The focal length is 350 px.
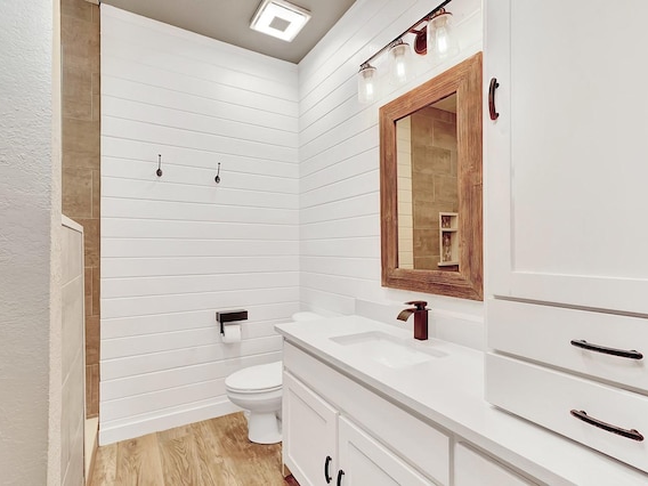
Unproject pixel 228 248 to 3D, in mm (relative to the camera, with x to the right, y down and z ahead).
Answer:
(-725, 39, 2667)

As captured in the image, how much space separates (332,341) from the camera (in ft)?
5.26

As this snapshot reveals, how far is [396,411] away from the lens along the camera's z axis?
108cm

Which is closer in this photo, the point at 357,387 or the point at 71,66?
the point at 357,387

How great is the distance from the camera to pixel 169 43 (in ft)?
8.06

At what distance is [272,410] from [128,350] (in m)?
1.03

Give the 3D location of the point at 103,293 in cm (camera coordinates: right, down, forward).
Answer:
(-141, 32, 223)

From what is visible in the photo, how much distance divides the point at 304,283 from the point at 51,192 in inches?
89.1

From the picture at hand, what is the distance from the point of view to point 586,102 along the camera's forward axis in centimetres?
76

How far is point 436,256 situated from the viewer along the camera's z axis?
5.62 ft

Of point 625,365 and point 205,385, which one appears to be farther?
point 205,385

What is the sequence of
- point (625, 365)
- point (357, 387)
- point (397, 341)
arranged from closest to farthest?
1. point (625, 365)
2. point (357, 387)
3. point (397, 341)

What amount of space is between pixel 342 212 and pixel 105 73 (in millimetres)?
1777

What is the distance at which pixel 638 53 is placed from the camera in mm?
678

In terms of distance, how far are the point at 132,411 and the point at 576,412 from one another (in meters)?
2.47

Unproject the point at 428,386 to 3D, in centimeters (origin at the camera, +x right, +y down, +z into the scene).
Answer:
(31, 43, 107)

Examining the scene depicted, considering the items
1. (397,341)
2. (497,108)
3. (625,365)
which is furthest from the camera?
(397,341)

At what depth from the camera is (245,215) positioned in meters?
2.73

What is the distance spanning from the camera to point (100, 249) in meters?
2.22

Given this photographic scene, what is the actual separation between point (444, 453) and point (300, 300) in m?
2.07

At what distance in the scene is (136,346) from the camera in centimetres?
232

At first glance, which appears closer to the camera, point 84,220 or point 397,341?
point 397,341

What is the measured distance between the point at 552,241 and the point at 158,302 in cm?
233
